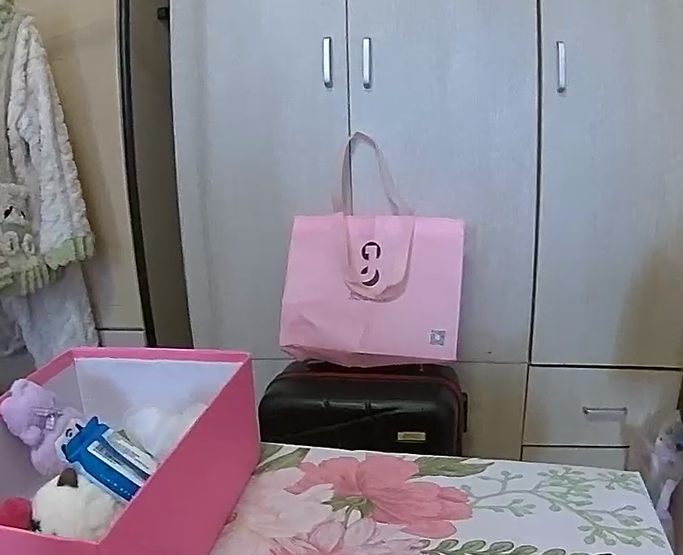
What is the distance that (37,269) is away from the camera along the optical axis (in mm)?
1183

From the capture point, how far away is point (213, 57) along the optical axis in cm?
113.2

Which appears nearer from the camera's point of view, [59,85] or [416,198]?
[416,198]

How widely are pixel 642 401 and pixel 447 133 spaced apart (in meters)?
0.684

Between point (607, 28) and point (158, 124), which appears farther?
point (158, 124)

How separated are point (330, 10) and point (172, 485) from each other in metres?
0.965

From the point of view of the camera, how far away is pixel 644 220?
1.077 meters

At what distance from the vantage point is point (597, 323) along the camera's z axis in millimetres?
1136

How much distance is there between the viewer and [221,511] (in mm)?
454

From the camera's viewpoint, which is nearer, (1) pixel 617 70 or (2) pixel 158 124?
(1) pixel 617 70

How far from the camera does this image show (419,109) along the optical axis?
3.609 ft

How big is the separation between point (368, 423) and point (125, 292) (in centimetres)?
71.8

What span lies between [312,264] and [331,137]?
0.809 ft

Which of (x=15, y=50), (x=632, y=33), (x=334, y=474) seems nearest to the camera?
(x=334, y=474)

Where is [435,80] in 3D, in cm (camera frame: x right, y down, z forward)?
(16.5, -37.3, 108.5)

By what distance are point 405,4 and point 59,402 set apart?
2.953 ft

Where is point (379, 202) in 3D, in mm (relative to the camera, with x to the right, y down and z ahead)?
(70, -144, 1150)

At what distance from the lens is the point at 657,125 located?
1.031 m

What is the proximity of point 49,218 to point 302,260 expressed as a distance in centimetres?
57.2

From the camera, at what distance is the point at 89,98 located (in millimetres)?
1285

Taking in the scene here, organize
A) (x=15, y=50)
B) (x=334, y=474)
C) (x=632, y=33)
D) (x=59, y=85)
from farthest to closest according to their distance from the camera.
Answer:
(x=59, y=85) → (x=15, y=50) → (x=632, y=33) → (x=334, y=474)

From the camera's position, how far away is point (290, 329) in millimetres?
1075

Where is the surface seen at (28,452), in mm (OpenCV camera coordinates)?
(-294, 145, 494)
